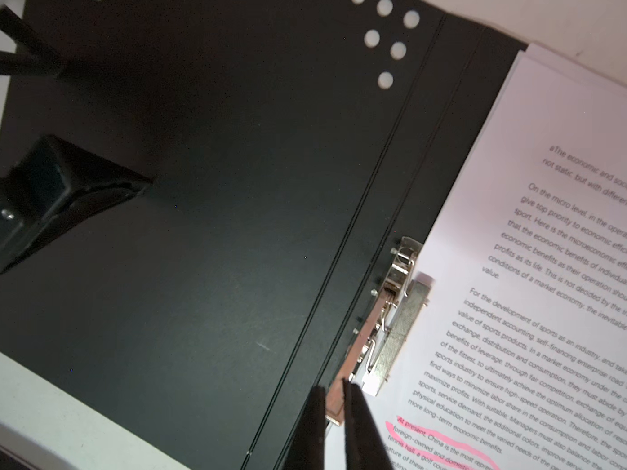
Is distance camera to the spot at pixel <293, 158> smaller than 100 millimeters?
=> no
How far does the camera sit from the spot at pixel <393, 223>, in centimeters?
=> 16.8 centimeters
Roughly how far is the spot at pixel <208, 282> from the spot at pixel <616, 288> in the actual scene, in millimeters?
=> 230 millimeters
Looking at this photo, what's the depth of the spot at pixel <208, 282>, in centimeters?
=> 19.9 centimeters
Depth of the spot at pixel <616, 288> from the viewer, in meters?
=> 0.148 meters
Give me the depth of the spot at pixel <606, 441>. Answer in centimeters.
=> 16.0 centimeters
